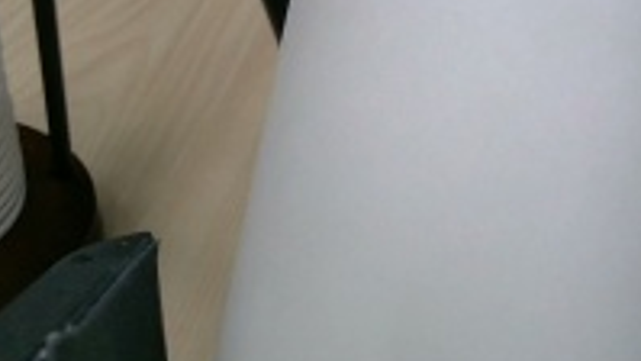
Is the distance from the camera to the spot at pixel column 117, row 359 smaller than the distance from the camera to the spot at pixel column 210, row 211? (yes/no)
=> Yes.
camera to the spot at pixel column 136, row 294 distance pls
Tell me briefly.
=> Roughly 8.8 centimeters.
From the camera, how far is the spot at pixel column 91, row 236? Tell me briefly.
=> Around 22.9 centimeters.
